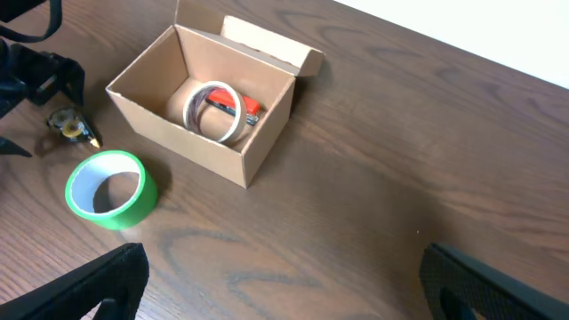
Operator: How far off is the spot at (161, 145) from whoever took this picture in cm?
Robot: 42.1 centimeters.
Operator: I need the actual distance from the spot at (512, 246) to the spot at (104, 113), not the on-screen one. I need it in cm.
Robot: 61.9 centimeters.
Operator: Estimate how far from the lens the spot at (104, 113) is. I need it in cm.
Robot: 44.1 centimeters.
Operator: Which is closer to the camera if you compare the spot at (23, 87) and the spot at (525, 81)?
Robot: The spot at (23, 87).
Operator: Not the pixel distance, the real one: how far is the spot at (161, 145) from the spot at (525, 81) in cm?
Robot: 65.7 centimeters.
